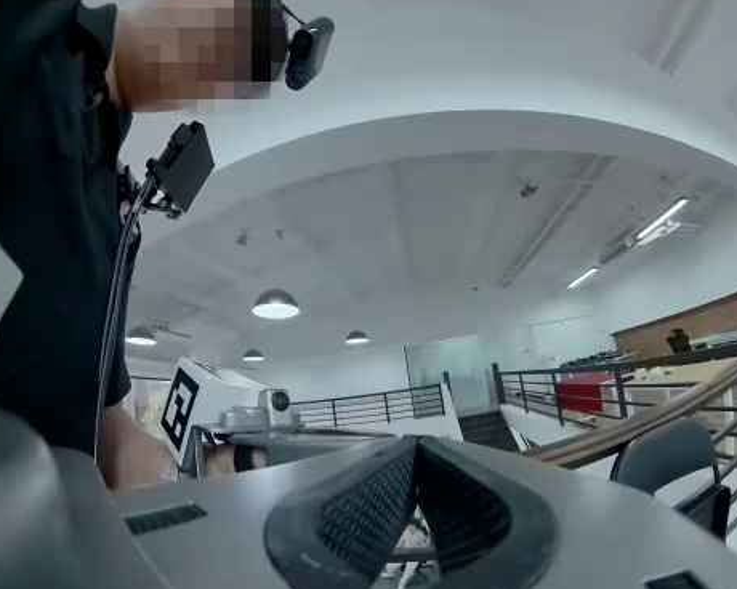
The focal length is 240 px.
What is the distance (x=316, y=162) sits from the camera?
1.018m

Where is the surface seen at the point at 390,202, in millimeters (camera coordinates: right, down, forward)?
(266, -1259, 3223)

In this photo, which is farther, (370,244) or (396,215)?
(370,244)

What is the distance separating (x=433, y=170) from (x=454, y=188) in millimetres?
428

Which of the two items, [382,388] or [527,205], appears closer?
[527,205]

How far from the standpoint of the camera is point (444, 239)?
4.049 meters

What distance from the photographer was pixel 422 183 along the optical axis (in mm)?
2917

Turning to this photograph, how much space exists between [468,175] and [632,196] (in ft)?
9.419

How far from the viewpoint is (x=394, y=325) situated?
6533mm

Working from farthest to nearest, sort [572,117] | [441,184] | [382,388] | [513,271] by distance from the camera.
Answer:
[382,388], [513,271], [441,184], [572,117]

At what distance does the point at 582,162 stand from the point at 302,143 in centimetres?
342.1

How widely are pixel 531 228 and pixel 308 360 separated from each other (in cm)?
647.6

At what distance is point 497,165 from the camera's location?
8.407 feet

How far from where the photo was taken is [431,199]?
124.87 inches

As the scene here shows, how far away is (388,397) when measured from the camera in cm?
608.4

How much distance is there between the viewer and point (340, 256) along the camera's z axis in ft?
14.388

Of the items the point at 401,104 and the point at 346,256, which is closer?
the point at 401,104

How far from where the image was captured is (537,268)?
491.9 centimetres

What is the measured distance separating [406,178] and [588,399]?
350.9 centimetres

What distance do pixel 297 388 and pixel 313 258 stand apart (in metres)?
4.190

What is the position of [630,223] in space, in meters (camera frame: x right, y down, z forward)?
(4.832, -1.531, 2.893)

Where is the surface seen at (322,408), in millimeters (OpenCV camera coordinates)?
(-1351, 3135, 6364)

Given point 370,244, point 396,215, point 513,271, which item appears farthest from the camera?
point 513,271
